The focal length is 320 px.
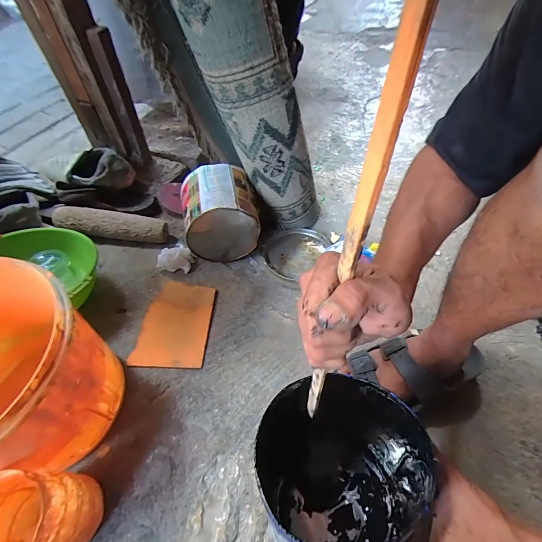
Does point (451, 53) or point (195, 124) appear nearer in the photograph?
point (195, 124)

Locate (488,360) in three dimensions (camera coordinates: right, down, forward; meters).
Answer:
(0.362, 0.149, 0.527)

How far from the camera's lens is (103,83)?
2.081 feet

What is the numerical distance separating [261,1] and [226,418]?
1.919 ft

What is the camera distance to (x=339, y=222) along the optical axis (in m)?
0.762

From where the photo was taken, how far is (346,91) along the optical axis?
1.169 metres

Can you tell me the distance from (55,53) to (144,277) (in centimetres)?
45.8

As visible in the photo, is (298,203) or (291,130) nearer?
(291,130)

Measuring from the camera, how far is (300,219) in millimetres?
724

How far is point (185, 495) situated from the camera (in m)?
0.390

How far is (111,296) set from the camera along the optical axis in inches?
23.35

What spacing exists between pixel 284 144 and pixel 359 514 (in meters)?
0.565

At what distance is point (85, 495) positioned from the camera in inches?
13.82

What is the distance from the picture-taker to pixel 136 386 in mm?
469

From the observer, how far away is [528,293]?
0.839 ft

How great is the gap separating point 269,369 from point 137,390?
0.651ft

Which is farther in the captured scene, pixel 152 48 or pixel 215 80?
pixel 152 48

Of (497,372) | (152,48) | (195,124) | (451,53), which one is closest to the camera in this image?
(497,372)

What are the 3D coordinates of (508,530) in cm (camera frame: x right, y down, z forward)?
(18.6, 20.3, 24.7)

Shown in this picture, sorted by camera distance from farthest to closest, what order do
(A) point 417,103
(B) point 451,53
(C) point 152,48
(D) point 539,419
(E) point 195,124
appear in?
(B) point 451,53, (A) point 417,103, (E) point 195,124, (C) point 152,48, (D) point 539,419

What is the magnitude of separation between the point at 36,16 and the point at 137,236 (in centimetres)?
40.8

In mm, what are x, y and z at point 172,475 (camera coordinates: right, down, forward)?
(-125, 260, 402)

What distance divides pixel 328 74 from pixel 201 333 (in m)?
1.192
